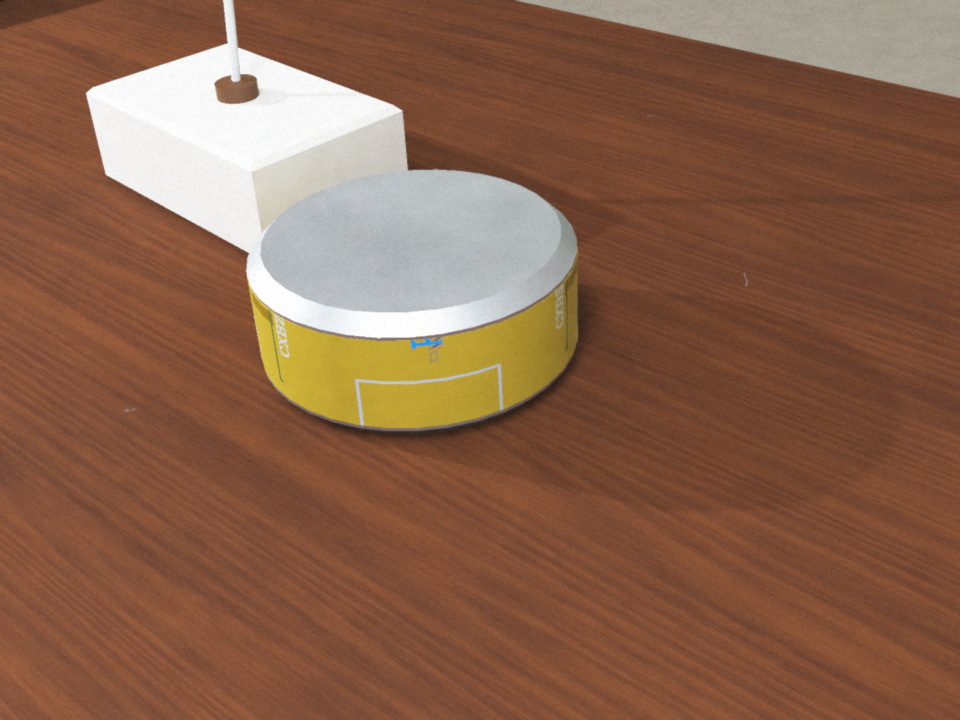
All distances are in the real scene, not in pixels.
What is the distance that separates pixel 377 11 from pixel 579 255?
258 mm

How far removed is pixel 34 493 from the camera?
0.935ft

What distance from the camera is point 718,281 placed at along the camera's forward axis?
0.35m

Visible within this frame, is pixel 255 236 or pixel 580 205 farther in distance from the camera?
pixel 580 205

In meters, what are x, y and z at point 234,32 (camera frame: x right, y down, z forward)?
(-0.079, -0.106, 0.391)

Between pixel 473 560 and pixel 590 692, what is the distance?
43mm

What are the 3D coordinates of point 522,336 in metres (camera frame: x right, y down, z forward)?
(0.010, -0.006, 0.288)

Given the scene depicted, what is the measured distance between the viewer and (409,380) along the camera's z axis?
283mm

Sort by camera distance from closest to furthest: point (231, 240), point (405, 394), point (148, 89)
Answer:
point (405, 394) → point (231, 240) → point (148, 89)

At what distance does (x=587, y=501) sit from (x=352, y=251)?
0.286 ft

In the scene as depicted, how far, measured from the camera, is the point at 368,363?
0.923 ft

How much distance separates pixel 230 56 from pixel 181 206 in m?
0.05

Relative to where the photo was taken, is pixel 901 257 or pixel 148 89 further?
pixel 148 89

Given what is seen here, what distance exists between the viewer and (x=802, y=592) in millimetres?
246

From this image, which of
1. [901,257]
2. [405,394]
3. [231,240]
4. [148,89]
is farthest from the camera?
[148,89]

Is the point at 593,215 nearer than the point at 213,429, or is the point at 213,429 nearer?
the point at 213,429

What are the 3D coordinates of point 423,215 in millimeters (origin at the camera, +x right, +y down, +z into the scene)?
(-15, -38, 318)

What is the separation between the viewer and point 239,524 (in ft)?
0.89

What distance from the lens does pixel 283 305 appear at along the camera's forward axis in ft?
0.94

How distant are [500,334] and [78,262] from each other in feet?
0.54

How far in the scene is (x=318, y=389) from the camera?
29.2cm

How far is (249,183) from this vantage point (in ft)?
1.17

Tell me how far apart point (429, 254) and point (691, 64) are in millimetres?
239
